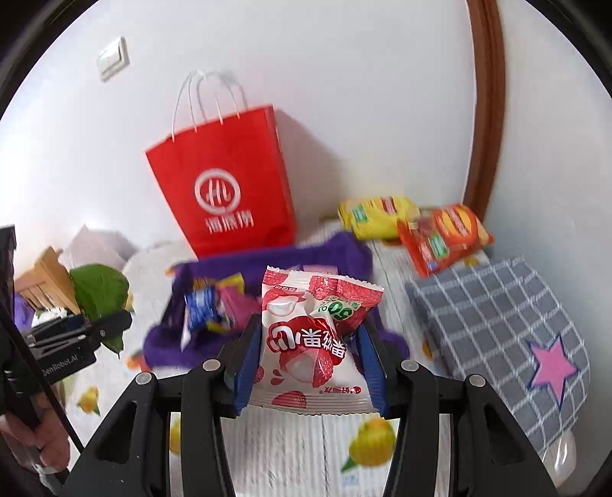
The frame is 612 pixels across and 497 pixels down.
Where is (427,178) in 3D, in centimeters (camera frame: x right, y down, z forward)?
(28.4, -19.6, 49.7)

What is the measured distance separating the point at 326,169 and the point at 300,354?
1.476 ft

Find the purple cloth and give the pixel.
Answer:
(267, 260)

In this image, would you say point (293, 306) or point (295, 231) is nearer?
point (293, 306)

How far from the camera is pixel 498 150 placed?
373mm

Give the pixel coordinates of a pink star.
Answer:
[553, 369]

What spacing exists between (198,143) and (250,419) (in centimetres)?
39.9

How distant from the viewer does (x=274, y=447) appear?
0.20m

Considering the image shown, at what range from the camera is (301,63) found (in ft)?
1.04

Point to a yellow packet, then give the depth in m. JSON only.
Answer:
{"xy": [377, 213], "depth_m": 0.446}

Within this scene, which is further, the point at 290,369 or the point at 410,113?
the point at 410,113

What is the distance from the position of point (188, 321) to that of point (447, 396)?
31.7 centimetres

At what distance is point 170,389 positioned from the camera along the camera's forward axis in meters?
0.06

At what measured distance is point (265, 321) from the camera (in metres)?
0.11

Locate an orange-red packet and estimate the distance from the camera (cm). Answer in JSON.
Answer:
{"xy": [443, 233], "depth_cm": 36.7}

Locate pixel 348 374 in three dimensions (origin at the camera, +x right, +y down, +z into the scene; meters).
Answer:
(0.016, 0.050, 0.092)

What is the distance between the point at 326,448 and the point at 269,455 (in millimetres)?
66

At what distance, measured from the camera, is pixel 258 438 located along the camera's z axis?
0.21 meters

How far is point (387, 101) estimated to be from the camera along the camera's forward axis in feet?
1.23

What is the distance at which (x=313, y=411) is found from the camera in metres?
0.09

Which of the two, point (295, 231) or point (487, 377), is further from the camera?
point (295, 231)
